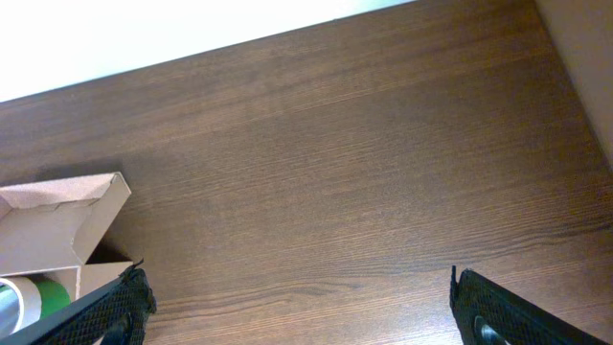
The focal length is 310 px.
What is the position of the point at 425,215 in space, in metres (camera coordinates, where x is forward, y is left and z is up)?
(0.440, -0.173, -0.062)

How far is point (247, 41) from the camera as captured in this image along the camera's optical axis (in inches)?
20.91

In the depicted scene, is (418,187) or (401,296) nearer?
(401,296)

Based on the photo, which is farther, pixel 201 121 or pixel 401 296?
pixel 201 121

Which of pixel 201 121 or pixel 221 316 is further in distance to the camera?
pixel 201 121

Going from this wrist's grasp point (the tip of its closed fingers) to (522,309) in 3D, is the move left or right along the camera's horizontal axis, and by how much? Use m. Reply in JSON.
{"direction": "right", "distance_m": 0.048}

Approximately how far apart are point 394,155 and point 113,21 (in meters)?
0.450

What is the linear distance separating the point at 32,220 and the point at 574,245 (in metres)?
0.759

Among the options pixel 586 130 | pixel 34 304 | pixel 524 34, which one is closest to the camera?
pixel 34 304

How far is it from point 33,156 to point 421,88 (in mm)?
649

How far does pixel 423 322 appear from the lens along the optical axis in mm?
409

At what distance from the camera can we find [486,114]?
1.528ft

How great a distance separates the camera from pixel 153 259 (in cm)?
46.0

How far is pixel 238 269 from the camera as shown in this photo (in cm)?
44.6

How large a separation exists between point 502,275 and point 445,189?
134 mm

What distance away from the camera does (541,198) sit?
0.431 meters

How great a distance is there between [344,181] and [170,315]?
0.314 m

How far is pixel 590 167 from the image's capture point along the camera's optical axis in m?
0.435

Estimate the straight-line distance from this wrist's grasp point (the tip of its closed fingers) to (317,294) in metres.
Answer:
0.361

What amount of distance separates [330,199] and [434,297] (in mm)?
191

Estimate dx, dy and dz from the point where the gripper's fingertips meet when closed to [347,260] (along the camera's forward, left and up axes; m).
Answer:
(0.341, -0.061, -0.090)

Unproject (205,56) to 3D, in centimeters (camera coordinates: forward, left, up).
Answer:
(53.2, 16.9, 19.8)

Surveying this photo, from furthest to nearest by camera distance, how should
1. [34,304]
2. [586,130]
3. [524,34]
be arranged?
1. [524,34]
2. [586,130]
3. [34,304]

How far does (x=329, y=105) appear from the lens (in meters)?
0.491

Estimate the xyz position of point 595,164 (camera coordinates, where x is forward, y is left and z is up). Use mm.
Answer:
(436, -413, 10)

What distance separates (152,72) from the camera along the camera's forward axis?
534 millimetres

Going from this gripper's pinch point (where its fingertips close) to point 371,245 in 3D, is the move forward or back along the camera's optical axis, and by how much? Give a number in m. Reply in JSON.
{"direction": "forward", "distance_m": 0.342}
